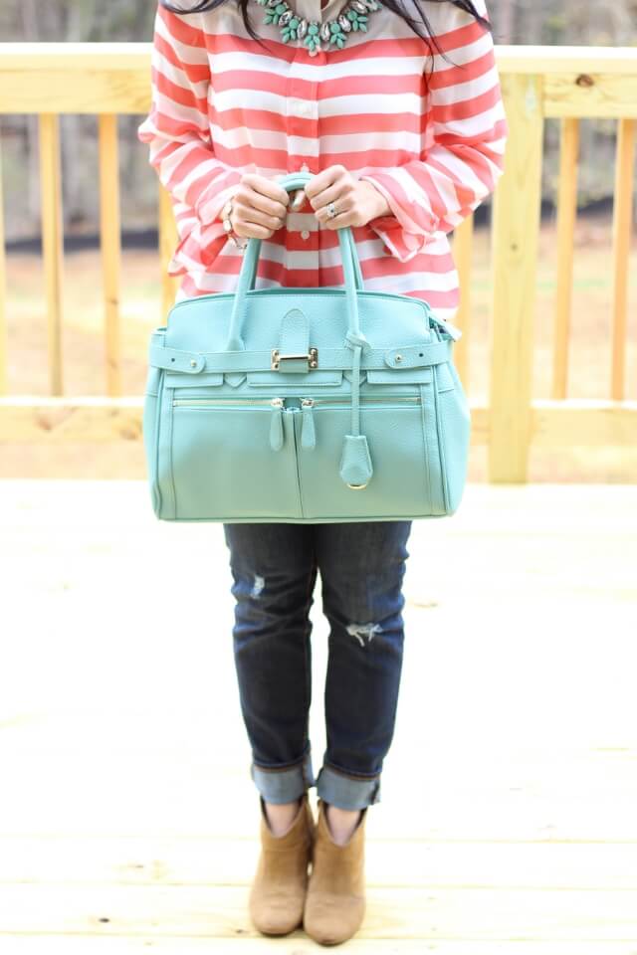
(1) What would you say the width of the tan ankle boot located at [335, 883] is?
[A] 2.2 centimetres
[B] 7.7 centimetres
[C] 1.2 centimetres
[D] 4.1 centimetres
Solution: [B]
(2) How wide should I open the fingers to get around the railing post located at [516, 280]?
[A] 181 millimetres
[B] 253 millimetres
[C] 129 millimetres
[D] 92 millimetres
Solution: [D]
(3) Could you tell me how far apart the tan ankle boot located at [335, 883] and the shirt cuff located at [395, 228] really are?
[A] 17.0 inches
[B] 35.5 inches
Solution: [B]
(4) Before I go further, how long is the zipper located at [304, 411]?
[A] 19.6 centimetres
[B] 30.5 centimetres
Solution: [B]
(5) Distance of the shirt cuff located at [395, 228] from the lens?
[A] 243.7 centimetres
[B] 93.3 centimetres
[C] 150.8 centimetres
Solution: [A]
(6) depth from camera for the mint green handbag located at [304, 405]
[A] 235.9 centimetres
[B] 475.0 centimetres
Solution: [A]
